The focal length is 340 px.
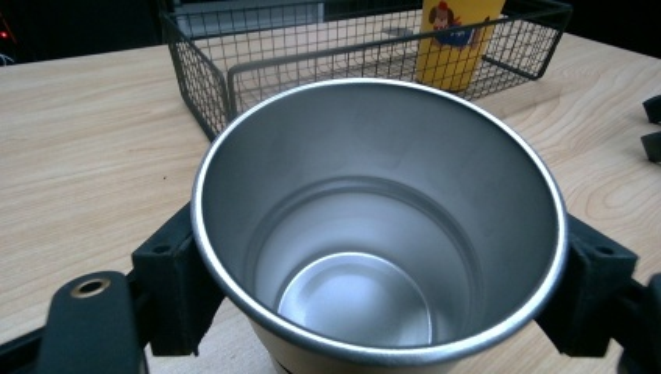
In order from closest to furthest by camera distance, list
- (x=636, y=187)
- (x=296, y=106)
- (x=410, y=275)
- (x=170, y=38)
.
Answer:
(x=296, y=106), (x=410, y=275), (x=636, y=187), (x=170, y=38)

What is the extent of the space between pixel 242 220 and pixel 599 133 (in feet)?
1.154

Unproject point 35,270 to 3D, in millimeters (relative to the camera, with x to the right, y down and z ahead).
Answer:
(-157, 45, 179)

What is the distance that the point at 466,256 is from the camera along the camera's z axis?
0.312 feet

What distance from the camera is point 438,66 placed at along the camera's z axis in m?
0.331

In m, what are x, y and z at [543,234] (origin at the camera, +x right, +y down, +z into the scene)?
(0.043, 0.010, 0.068)

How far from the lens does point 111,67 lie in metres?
0.379

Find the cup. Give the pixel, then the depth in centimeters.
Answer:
[374, 234], 12.4 centimeters

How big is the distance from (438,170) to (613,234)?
0.191 metres

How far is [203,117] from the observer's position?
284 mm

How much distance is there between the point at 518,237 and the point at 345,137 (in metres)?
0.051

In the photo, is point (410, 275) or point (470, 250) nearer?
point (470, 250)

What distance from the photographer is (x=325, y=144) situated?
0.098 metres

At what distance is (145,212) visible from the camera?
214 mm

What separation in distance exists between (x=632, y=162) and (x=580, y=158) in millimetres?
40

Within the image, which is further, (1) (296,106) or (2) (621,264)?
(1) (296,106)

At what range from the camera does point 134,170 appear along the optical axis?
24.4 cm

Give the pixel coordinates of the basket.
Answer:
(194,70)

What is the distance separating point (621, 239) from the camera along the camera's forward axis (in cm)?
20.9
